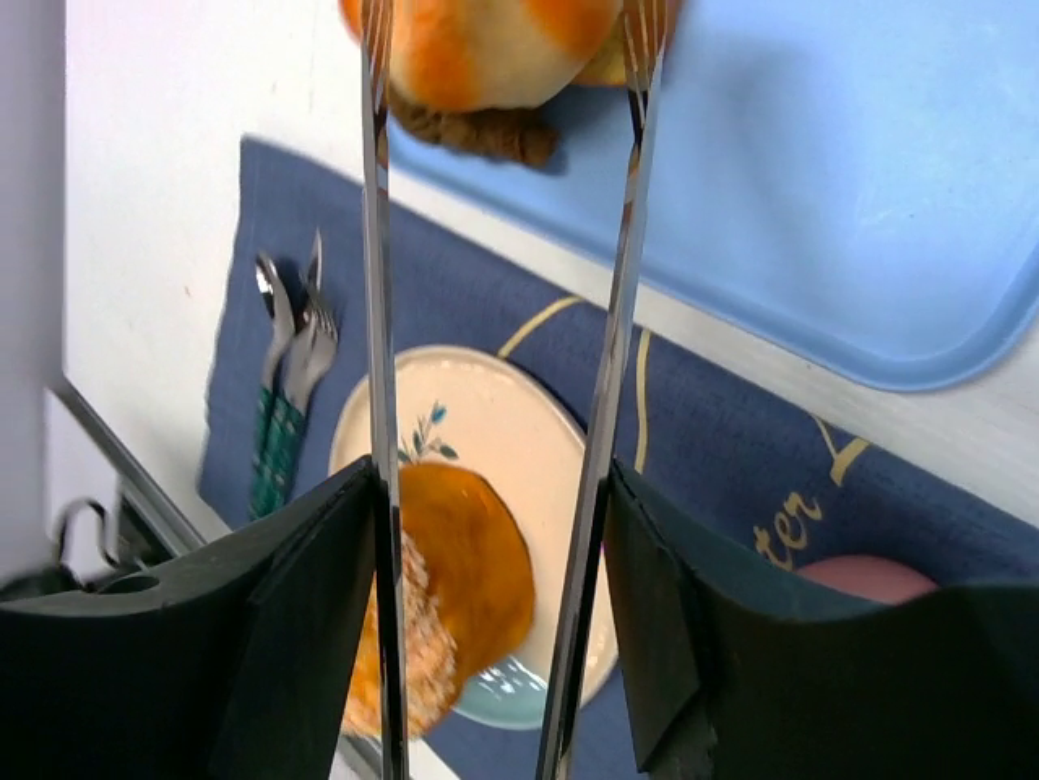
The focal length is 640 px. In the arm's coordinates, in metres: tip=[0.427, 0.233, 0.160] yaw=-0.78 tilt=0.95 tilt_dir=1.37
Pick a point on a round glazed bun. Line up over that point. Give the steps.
Round glazed bun: at (466, 559)
Going straight down, the gripper lands at: (708, 404)
Offset right in the picture ≈ -0.097 m
Offset up in the picture ≈ -0.077 m
Picture right, in the arm's axes = (cos(yaw), sin(yaw)) = (cos(-0.78), sin(-0.78)) = (0.711, -0.703)
Picture up, in the arm's axes = (-sin(yaw), cos(yaw)) = (0.703, 0.711)
Move = offset right * picture right + offset up * picture up = -0.097 * (0.711, -0.703) + (-0.077) * (0.703, 0.711) = (-0.123, 0.013) m
Target = tip + move = (0.427, 0.233) + (-0.123, 0.013) = (0.304, 0.246) m
Distance to move = sqrt((-0.123)^2 + 0.013^2) = 0.124 m
Lined up already (within 0.02 m)? 0.124 >= 0.02, so no
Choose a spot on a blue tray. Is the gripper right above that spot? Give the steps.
Blue tray: at (846, 187)
Going straight down, the gripper lands at: (708, 404)
Offset right in the picture ≈ 0.046 m
Offset up in the picture ≈ 0.080 m
Picture right, in the arm's axes = (cos(yaw), sin(yaw)) = (cos(-0.78), sin(-0.78)) = (0.711, -0.703)
Picture up, in the arm's axes = (-sin(yaw), cos(yaw)) = (0.703, 0.711)
Move = offset right * picture right + offset up * picture up = 0.046 * (0.711, -0.703) + 0.080 * (0.703, 0.711) = (0.089, 0.025) m
Target = tip + move = (0.427, 0.233) + (0.089, 0.025) = (0.516, 0.258) m
Distance to move = sqrt(0.089^2 + 0.025^2) = 0.092 m
Lined up (within 0.02 m)? 0.092 >= 0.02, so no
